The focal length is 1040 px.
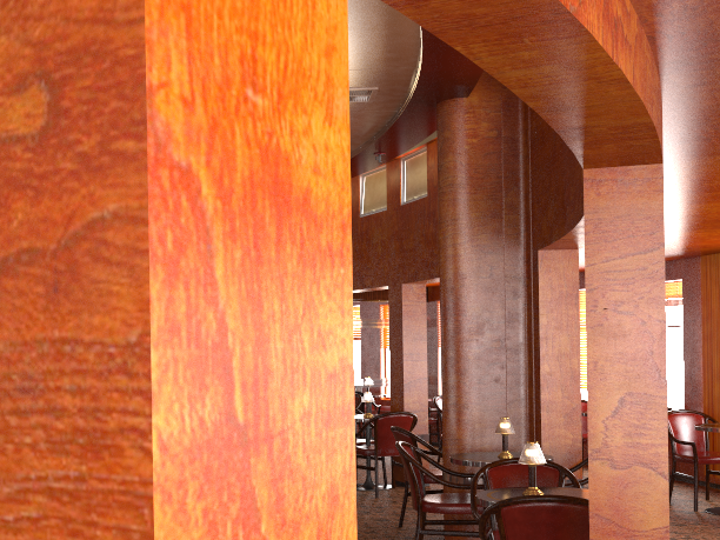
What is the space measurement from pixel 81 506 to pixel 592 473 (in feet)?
9.89

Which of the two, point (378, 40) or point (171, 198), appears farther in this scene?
point (378, 40)

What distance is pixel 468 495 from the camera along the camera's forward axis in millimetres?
6790

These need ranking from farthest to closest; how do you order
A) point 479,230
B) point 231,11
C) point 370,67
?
point 479,230 > point 370,67 > point 231,11

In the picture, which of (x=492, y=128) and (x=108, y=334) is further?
(x=492, y=128)

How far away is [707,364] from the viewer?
406 inches

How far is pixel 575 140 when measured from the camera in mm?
3249

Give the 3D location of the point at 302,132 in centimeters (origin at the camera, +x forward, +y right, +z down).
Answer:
(112, -6, -15)

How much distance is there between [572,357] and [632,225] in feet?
11.1

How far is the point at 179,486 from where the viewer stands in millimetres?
921

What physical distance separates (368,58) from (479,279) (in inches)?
69.7

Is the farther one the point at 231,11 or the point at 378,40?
the point at 378,40

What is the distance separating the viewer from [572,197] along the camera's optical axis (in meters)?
5.79

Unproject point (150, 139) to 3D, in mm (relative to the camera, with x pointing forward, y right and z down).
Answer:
(916, -185, -115)

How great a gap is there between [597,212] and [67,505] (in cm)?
306

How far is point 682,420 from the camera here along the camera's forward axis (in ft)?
31.2

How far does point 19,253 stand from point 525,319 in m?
6.53

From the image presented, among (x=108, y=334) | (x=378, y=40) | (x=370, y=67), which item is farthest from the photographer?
(x=370, y=67)

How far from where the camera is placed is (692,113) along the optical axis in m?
3.87

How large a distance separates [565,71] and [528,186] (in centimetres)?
493

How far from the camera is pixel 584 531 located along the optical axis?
433 centimetres

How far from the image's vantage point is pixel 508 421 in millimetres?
6627

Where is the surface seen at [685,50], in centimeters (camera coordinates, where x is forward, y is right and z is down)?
(303, 90, -61)
